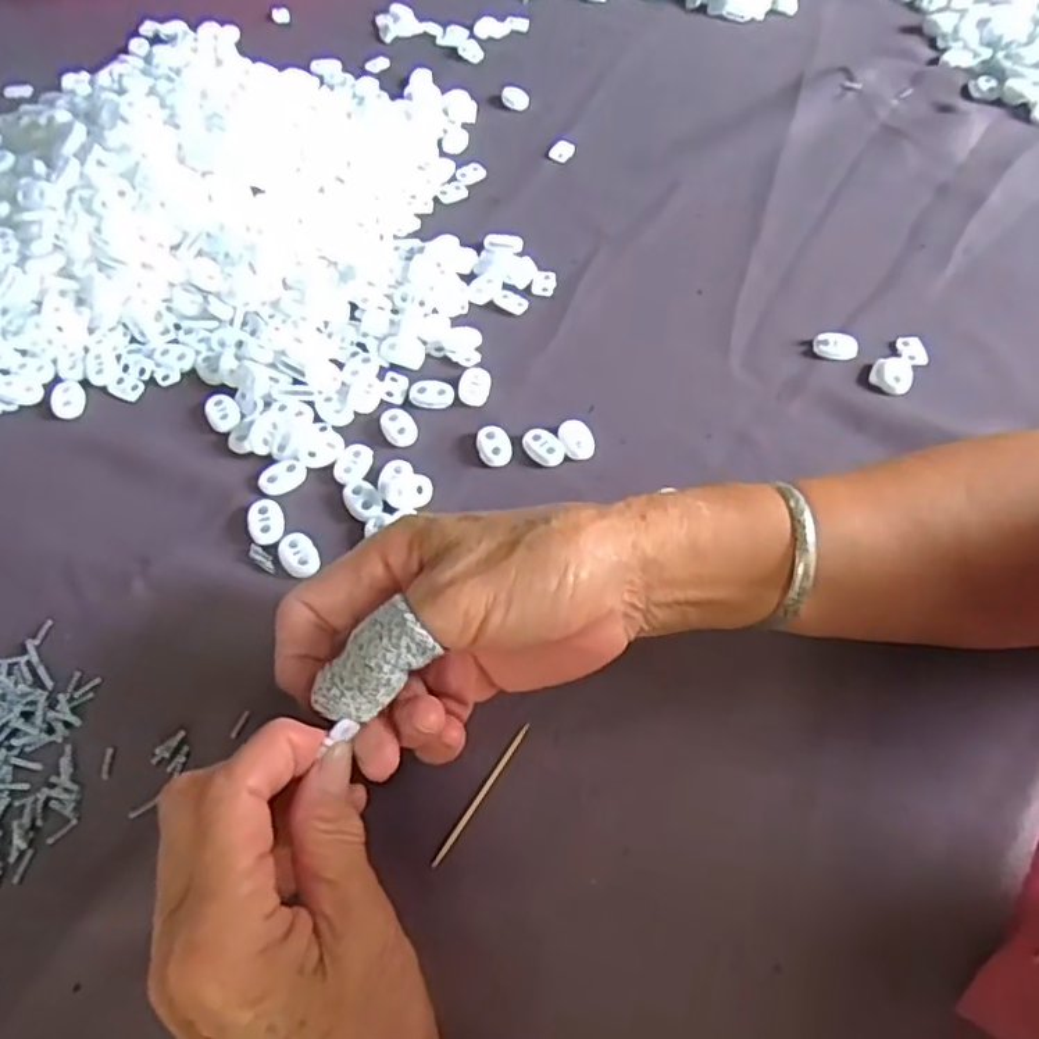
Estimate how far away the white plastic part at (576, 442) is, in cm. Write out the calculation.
Opposite edges: (575, 419), (575, 461)
Real size ~ 2.1 cm
Size in pixels = 461 - 419 = 42 px
Focal length ~ 800 px
Depth = focal length * real size / size in pixels = 800 * 2.1 / 42 = 40.0 cm
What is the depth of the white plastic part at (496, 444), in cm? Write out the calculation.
Opposite edges: (493, 425), (493, 468)
Real size ~ 2.1 cm
Size in pixels = 468 - 425 = 43 px
Depth = focal length * real size / size in pixels = 800 * 2.1 / 43 = 39.1 cm
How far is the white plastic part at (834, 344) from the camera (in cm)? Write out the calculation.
Opposite edges: (811, 344), (858, 347)
Real size ~ 2.5 cm
Size in pixels = sqrt((858 - 811)**2 + (347 - 344)**2) = 47 px
Depth = focal length * real size / size in pixels = 800 * 2.5 / 47 = 42.6 cm
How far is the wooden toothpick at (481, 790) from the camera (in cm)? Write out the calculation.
Opposite edges: (529, 723), (431, 868)
Real size ~ 6.5 cm
Size in pixels = sqrt((529 - 431)**2 + (868 - 723)**2) = 175 px
Depth = focal length * real size / size in pixels = 800 * 6.5 / 175 = 29.7 cm
